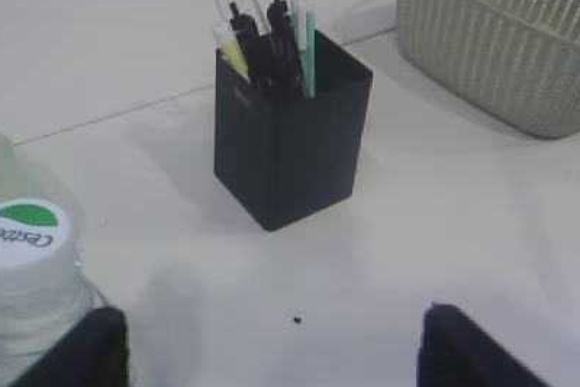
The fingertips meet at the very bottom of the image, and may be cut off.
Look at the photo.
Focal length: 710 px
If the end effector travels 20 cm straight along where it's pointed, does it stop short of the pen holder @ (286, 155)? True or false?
true
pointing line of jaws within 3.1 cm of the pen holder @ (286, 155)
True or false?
false
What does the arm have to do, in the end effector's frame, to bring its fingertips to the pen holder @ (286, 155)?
1.1 cm right, then 7.1 cm down, then 30.6 cm forward
